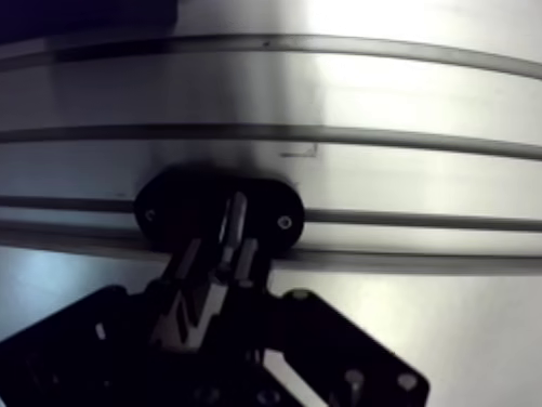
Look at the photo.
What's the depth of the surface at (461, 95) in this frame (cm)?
20.6 centimetres.
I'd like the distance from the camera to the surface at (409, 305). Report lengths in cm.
25.5 centimetres.
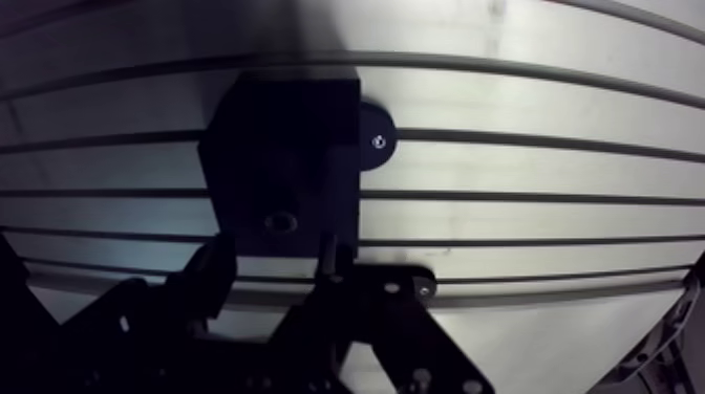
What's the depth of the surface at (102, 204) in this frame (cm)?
29.2 centimetres.
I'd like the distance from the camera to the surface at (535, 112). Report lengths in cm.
23.2 centimetres.
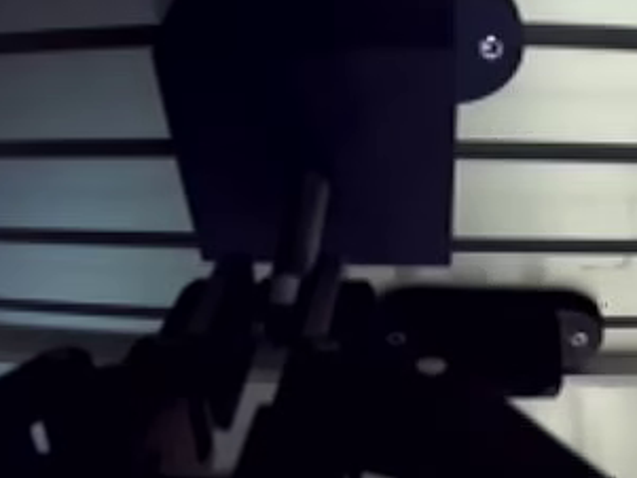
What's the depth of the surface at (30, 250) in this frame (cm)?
36.1 centimetres.
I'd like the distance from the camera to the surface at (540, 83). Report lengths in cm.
26.6 centimetres.
